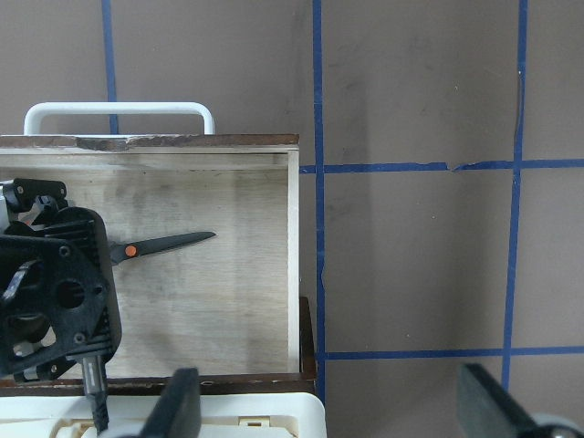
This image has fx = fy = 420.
How much reach is still needed along the approach axis to get level with the white bar handle at (x=41, y=109)? Tell me briefly. 221 mm ahead.
Where is the white bar handle at (x=41, y=109) left-right relative to the gripper fingers, and how far? Tell me briefly. Probably 233 mm to the left.
Report the white bar handle at (x=41, y=109)'s offset above or below the gripper's aim line in the end effector's frame. Tell me briefly. Moving 134 mm up aligns it.
